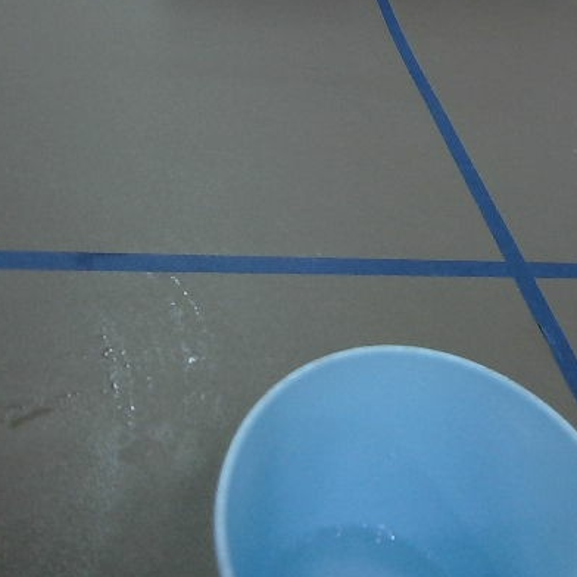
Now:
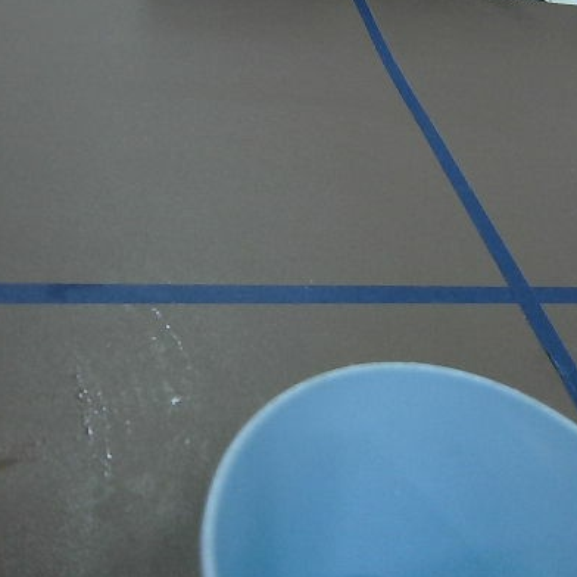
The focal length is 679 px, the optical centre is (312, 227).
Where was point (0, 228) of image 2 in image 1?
[31, 201]
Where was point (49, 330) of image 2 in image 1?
[77, 295]
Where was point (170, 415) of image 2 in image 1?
[187, 373]
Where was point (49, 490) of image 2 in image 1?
[79, 436]
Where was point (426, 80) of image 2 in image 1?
[436, 60]
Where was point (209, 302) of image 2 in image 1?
[224, 272]
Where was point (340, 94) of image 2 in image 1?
[352, 74]
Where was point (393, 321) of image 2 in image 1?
[394, 292]
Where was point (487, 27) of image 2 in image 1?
[500, 6]
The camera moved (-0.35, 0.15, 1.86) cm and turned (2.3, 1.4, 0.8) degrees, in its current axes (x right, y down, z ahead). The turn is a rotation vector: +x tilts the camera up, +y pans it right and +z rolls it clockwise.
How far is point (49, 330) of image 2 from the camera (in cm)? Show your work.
Same point in image 1: (77, 295)
Lens distortion: small
Without the rotation = (77, 295) rotated by (-2.3, -1.4, -0.8) degrees = (58, 327)
Disparity in x = 58 - 49 = 9 px, too small to triangulate
Depth by eye ~ 23.1 cm
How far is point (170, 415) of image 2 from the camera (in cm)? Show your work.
Same point in image 1: (187, 373)
Lens distortion: small
Without the rotation = (187, 373) rotated by (-2.3, -1.4, -0.8) degrees = (171, 404)
Disparity in y = 404 - 415 = -11 px
Pixels from centre = 404 - 227 = 177 px
Depth = (focal length * move down - pixels from centre * move ahead) / disparity = (679 * 0.15 - 177 * 1.86) / (-11) = (101.85 - 329.22) / (-11) = -227.37 / (-11) = 20.7 cm
